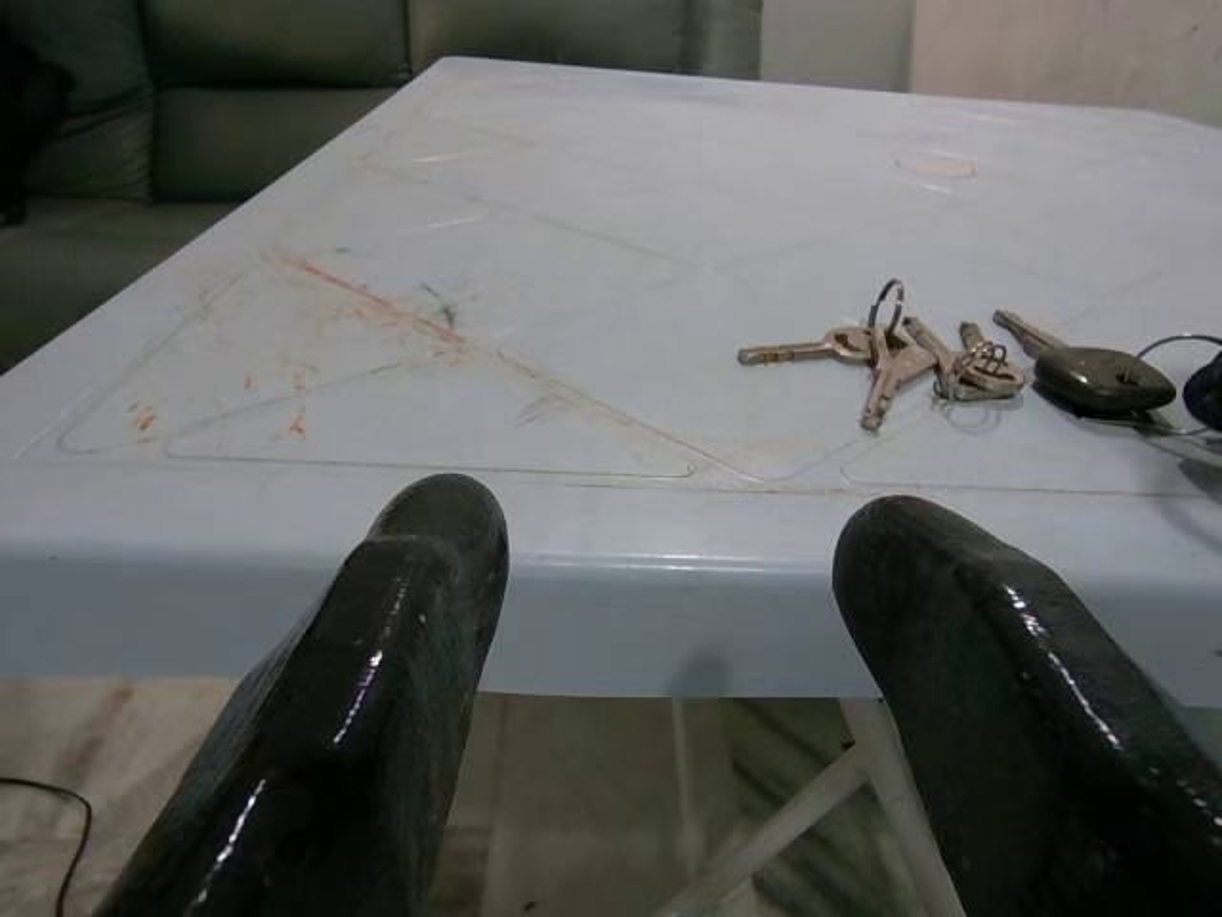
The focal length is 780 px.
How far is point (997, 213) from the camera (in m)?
0.436
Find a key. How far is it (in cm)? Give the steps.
Location: (846, 342)
Edge pixels: (754, 346), (869, 344)
Size in pixels = sqrt((869 - 754)^2 + (346 - 344)^2) = 115 px
True size ≈ 3.8 cm
Depth = focal length * true size / size in pixels = 780 * 3.8 / 115 = 25.8 cm
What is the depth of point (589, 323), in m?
0.275
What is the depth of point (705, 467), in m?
0.205
